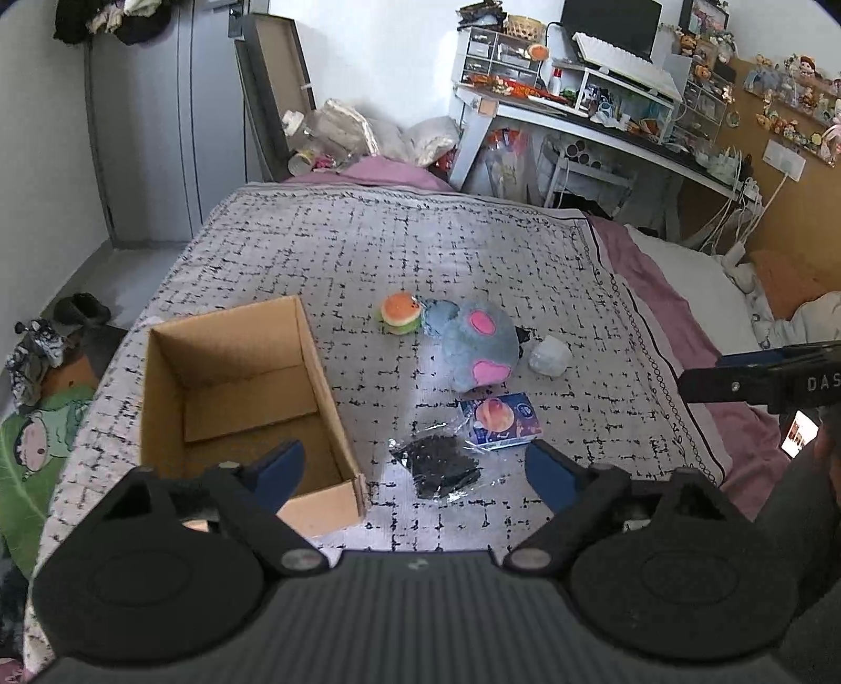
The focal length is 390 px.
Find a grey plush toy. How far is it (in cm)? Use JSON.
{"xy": [480, 343], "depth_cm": 36.8}
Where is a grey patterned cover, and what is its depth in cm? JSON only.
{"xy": [340, 245], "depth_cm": 61.1}
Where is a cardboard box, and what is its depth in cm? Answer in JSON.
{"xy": [235, 383], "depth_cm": 38.7}
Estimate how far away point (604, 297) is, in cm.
59.6
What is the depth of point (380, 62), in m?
0.98
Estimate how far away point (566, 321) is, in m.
0.53
